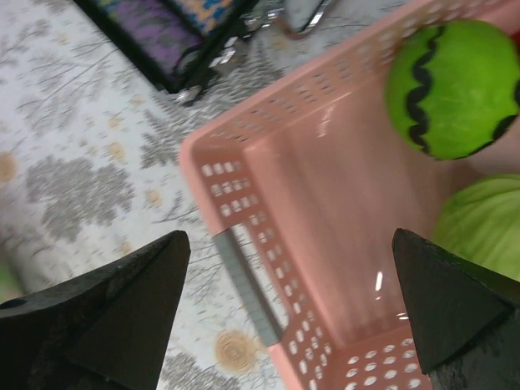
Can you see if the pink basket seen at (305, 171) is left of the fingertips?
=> no
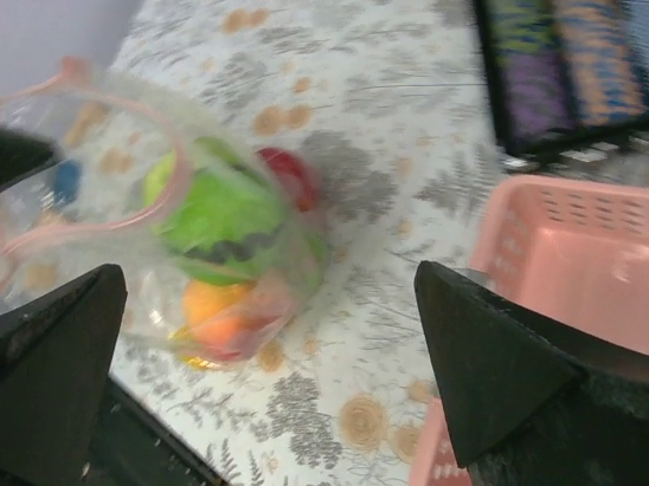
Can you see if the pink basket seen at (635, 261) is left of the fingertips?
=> no
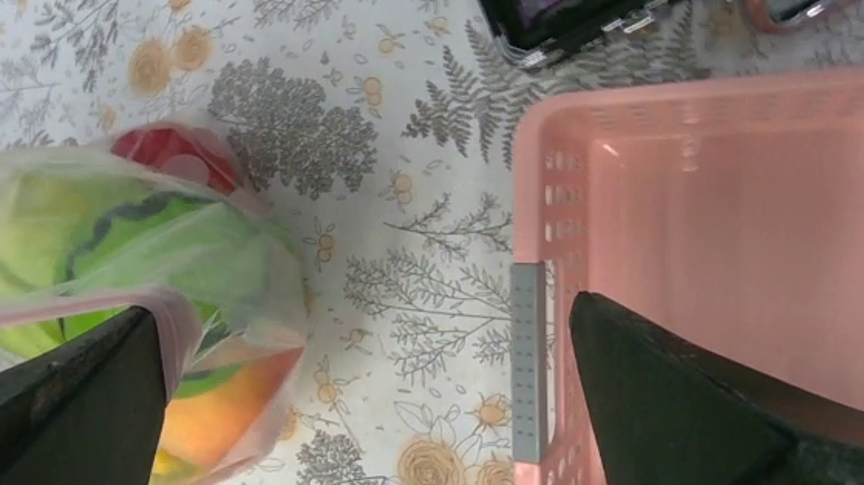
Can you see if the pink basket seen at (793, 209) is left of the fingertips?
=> no
